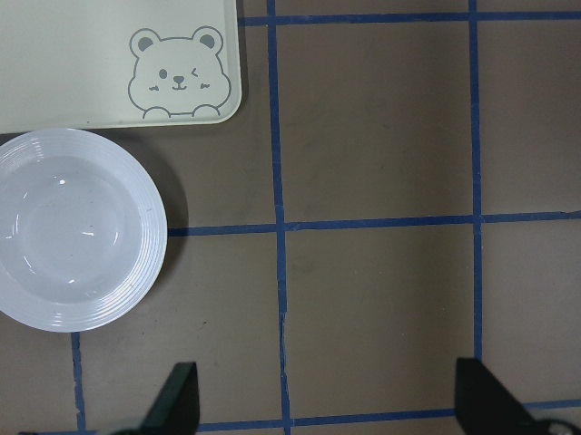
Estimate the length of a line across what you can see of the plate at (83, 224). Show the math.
Real size ≈ 21.8 cm
Edge pixels: (83, 131), (83, 330)
Apparent size = 330 − 131 = 199 px
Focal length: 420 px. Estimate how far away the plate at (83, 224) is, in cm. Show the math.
Depth = focal length × real size / apparent size = 420 × 21.8 / 199 = 46.0 cm
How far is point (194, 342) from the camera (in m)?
0.50
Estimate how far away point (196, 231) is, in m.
0.49
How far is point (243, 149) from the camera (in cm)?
49.2
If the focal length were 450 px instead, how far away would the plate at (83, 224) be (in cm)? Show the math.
Depth = focal length × real size / apparent size = 450 × 21.8 / 199 = 49.3 cm
